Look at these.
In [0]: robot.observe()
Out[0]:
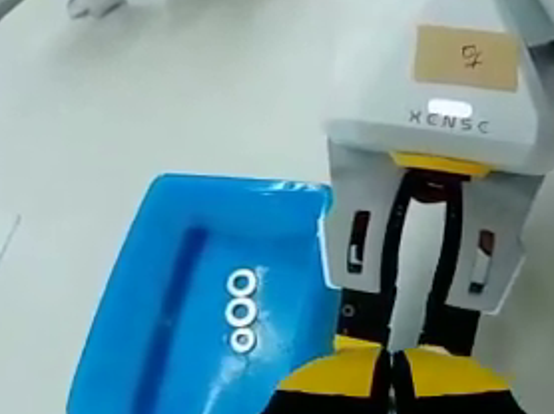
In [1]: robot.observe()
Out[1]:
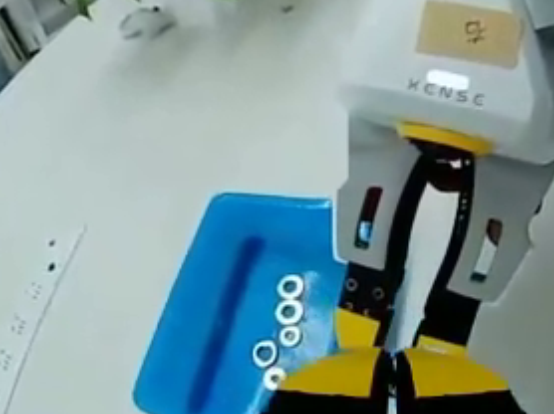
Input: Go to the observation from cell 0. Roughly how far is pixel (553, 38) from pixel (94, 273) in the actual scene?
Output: Around 31.6 cm
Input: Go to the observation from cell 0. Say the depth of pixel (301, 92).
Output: Around 37.9 cm
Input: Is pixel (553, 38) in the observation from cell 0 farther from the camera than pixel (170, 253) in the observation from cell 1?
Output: No
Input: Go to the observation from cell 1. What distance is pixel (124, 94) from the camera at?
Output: Around 57.6 cm
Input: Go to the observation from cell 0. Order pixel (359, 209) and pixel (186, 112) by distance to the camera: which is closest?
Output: Pixel (359, 209)
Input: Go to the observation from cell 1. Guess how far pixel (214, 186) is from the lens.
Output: Around 40.0 cm
